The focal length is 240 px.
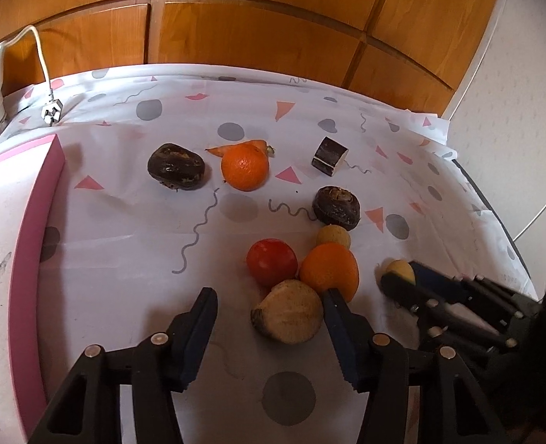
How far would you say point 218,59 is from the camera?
13.04 inches

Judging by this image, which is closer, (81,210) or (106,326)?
(106,326)

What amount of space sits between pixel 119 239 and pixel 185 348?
99 millimetres

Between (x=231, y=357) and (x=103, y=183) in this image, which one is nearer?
(x=231, y=357)

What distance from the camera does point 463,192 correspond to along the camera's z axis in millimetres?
360

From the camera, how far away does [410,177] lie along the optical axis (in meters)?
0.307

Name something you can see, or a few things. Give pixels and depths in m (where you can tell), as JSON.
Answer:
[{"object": "patterned tablecloth", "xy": [135, 254], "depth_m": 0.128}, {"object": "beige root", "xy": [288, 311], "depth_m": 0.108}, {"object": "red tomato", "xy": [271, 261], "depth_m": 0.135}, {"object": "small tan ball", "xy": [333, 236], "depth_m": 0.162}, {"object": "carrot", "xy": [232, 148], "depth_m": 0.181}, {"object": "pink tray", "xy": [8, 231]}]

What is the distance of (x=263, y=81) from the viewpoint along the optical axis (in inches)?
14.35

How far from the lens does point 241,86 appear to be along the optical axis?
0.332 meters

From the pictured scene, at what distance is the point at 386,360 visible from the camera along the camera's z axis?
6.2cm

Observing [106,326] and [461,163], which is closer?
[106,326]

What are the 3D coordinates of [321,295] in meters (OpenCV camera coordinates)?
(0.026, 0.039, 0.122)

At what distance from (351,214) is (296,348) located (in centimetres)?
11.2

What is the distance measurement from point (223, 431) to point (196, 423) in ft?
0.044

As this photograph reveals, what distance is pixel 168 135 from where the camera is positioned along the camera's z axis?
217 mm

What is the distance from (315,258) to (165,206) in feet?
0.367

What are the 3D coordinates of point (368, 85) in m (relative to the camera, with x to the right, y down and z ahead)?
(0.212, -0.303, 0.434)

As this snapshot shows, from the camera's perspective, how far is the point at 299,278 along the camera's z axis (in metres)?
0.135
